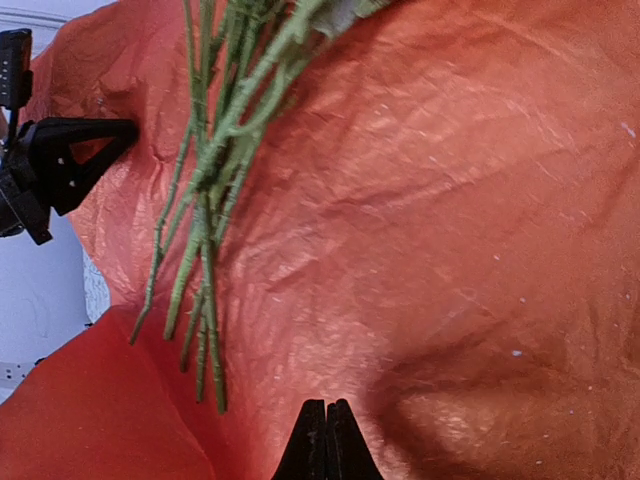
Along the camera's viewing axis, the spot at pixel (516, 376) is 8.2cm out.
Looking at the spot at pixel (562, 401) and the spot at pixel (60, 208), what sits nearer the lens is the spot at pixel (562, 401).
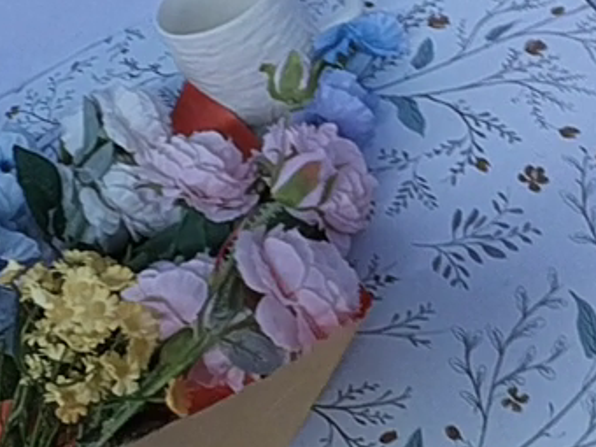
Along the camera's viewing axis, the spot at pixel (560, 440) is 23.9cm out.
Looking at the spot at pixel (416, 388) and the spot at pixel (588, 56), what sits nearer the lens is the spot at pixel (416, 388).
